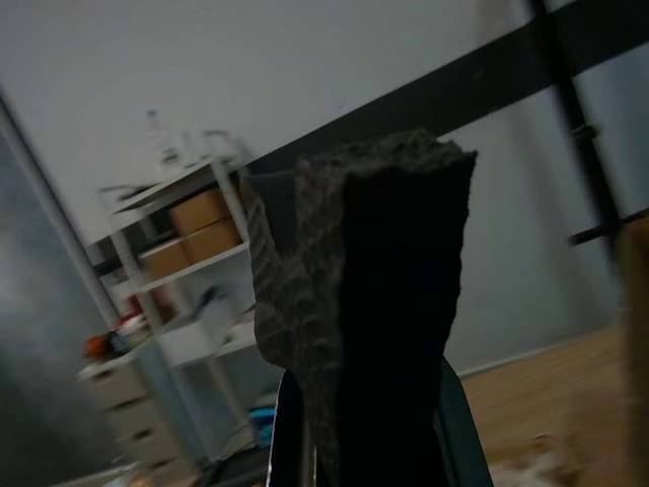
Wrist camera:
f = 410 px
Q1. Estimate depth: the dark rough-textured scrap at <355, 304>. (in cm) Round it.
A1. 6 cm

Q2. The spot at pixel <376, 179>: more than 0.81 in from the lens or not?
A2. Yes

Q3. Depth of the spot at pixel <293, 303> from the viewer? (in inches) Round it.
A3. 3 in

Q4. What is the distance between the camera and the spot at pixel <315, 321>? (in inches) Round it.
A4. 3 in

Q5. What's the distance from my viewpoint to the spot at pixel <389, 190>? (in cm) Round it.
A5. 5 cm

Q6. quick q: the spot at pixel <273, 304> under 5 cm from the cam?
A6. No

